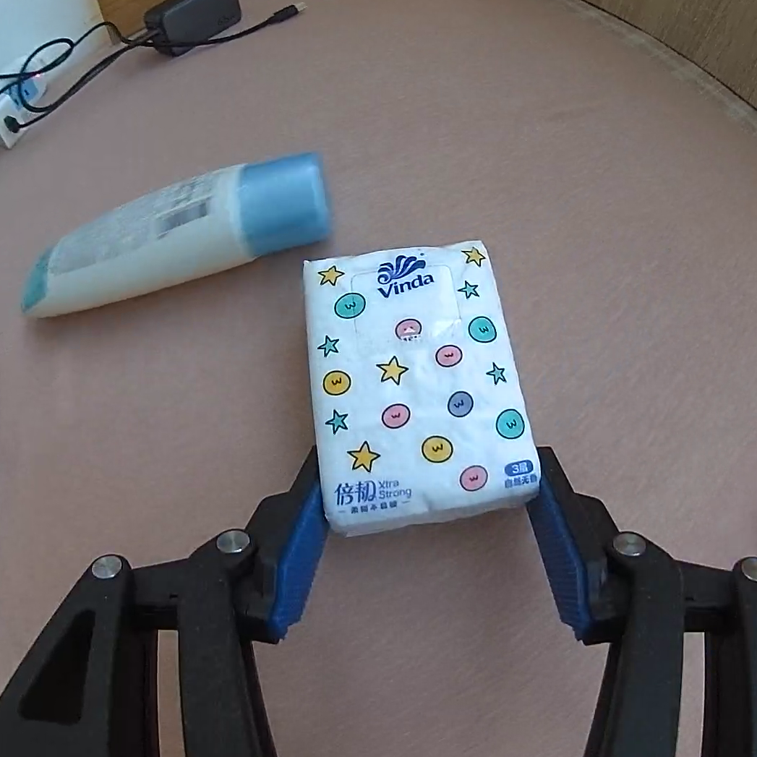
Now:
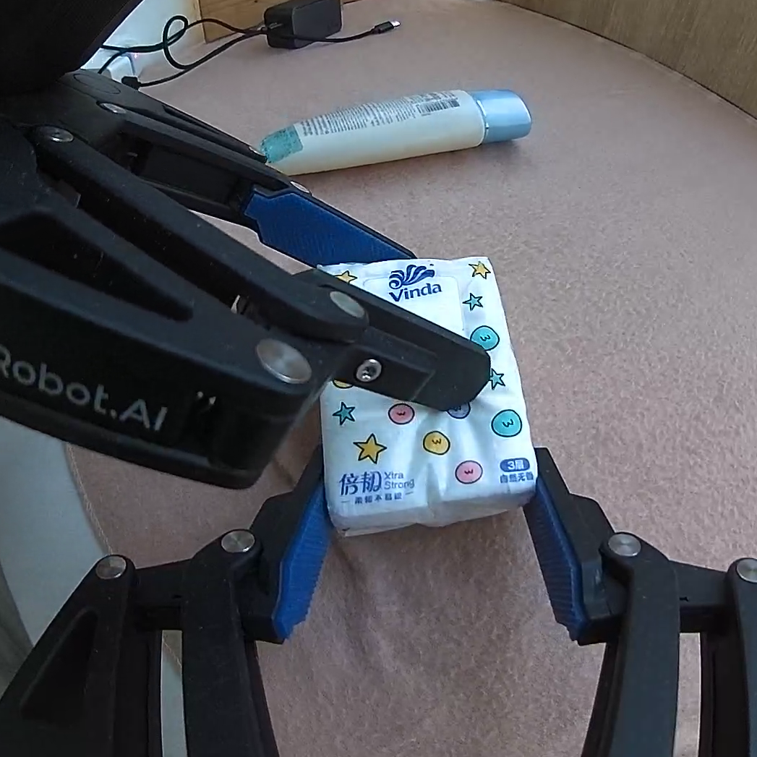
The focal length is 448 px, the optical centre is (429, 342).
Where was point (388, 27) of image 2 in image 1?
[291, 12]
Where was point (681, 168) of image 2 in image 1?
[633, 270]
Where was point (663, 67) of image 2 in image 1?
[675, 57]
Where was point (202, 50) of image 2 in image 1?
[103, 57]
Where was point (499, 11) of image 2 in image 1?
out of view
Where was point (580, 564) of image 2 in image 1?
on the gripper
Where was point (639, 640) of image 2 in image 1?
on the gripper
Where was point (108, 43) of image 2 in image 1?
out of view
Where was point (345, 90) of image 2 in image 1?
[181, 136]
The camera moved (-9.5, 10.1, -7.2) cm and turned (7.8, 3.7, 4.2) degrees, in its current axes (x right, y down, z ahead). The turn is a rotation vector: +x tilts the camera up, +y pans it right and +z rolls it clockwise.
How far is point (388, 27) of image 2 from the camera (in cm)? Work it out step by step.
Same point in image 1: (291, 12)
Lens distortion: too large to triangulate
Depth by eye ≈ 34.5 cm
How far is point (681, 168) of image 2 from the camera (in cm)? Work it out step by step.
Same point in image 1: (633, 270)
Lens distortion: too large to triangulate
Depth by eye ≈ 24.0 cm
